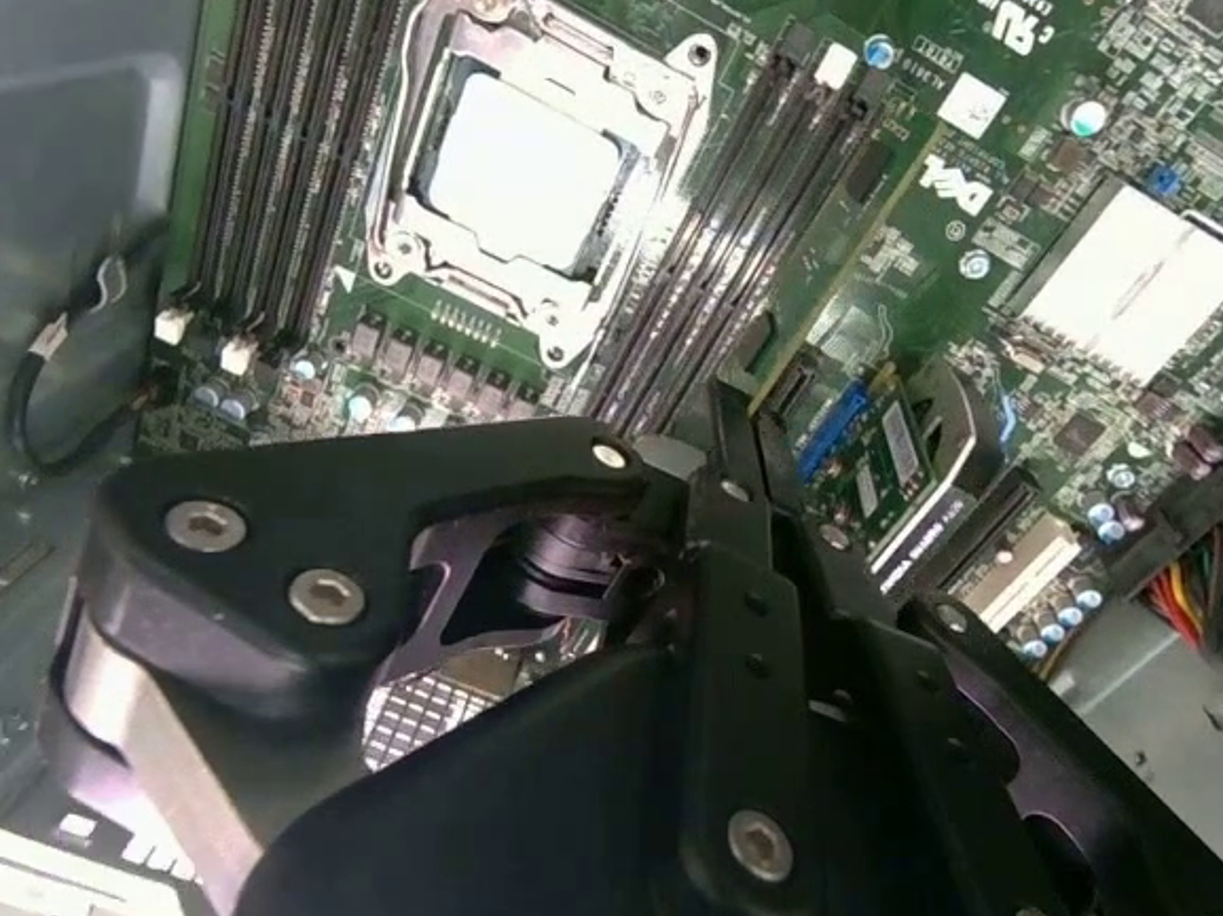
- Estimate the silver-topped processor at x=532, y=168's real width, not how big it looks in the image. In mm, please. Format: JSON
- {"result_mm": 43}
